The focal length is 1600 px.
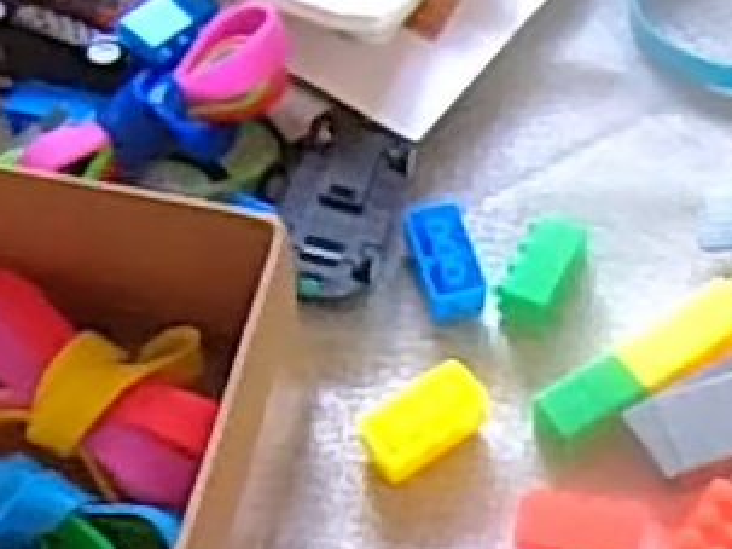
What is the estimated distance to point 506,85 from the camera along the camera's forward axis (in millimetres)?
496

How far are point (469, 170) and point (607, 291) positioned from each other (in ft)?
0.192

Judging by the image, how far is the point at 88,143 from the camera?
46.1 cm

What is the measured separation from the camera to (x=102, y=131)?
1.523 ft

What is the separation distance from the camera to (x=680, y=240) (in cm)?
45.9

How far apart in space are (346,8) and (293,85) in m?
0.029

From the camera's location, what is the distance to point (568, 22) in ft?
1.673

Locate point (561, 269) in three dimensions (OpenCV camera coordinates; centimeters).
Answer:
(5.5, -0.1, 44.6)

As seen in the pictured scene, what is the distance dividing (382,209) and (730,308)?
103 mm

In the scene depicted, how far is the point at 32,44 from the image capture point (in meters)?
0.494

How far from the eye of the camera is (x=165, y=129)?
1.511 ft

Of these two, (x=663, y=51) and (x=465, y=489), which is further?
(x=663, y=51)

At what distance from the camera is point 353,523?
421 millimetres

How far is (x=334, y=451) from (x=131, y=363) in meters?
0.061

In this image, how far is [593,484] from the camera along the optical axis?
0.411m

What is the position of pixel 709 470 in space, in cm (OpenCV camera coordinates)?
(9.0, 5.2, 41.2)

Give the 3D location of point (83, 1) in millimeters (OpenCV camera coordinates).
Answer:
(-84, -83, 500)

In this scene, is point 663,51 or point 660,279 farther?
point 663,51

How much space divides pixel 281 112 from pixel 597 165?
0.096 meters

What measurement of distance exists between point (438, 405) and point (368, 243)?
0.185 feet
